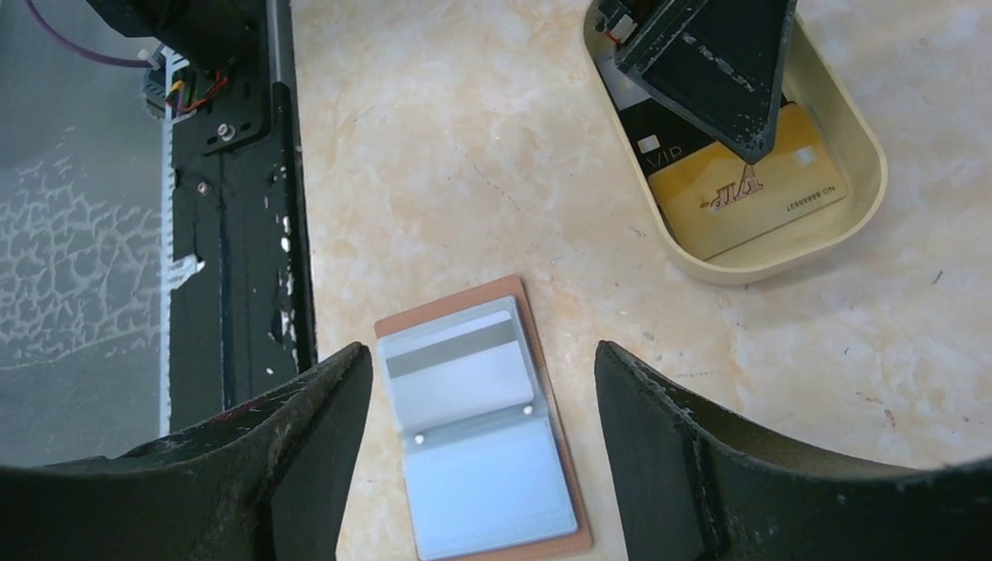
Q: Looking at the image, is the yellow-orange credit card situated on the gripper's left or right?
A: Right
